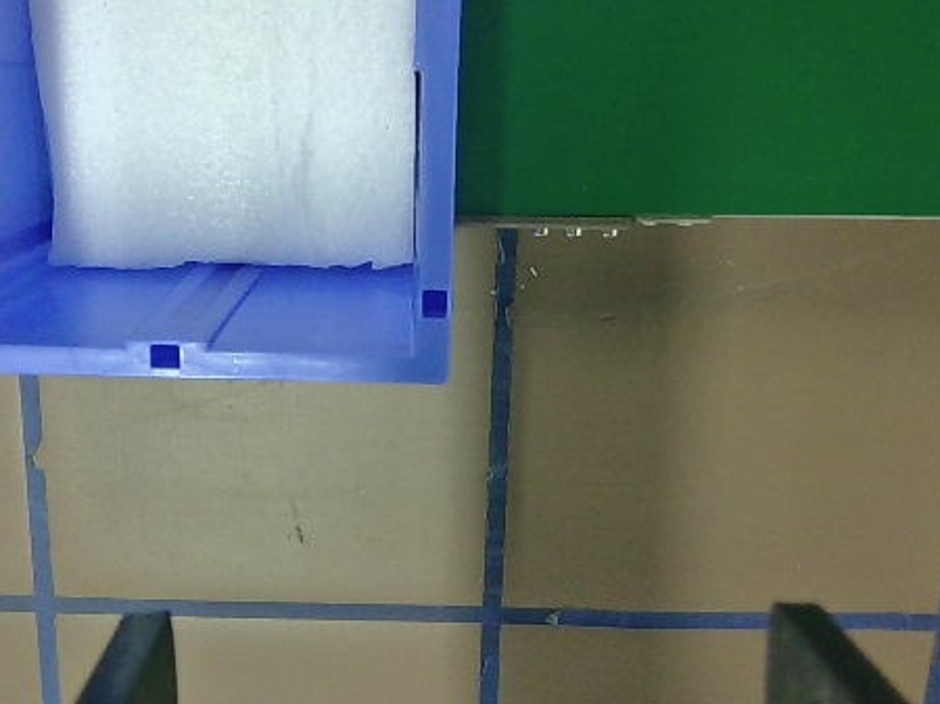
**Question:** how far forward must the claw go to be level with the white foam liner @ (228, 11)
In mm, please.
**Answer:** 276

**Question:** Is the white foam liner @ (228, 11) to the gripper's left or to its right?
**Answer:** left

**Question:** Identify whether the end effector should move up or down in the wrist image to point at the white foam liner @ (228, 11).
**Answer:** up

